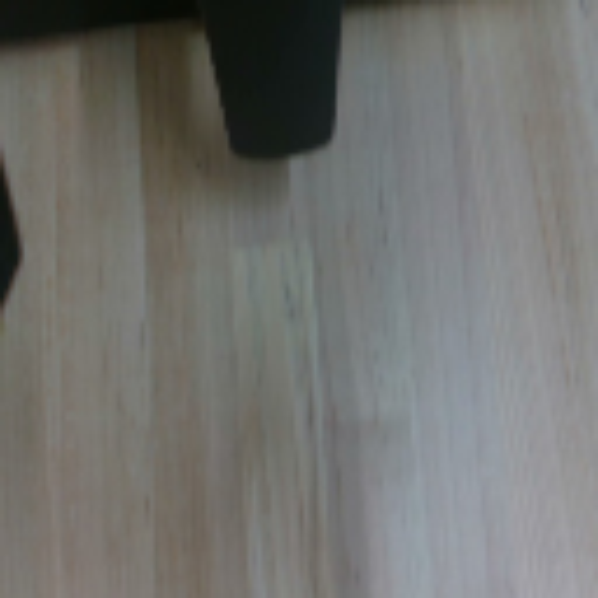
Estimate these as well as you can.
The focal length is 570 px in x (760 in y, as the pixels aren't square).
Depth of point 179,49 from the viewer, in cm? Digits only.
22.2
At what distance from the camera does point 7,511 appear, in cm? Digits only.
19.6
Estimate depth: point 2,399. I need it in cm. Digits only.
20.2
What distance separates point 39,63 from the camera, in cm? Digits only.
22.2
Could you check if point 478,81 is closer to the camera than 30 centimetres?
Yes
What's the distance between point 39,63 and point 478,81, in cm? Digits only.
16.6
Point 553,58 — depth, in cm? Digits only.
21.6
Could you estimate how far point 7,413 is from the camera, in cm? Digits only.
20.1
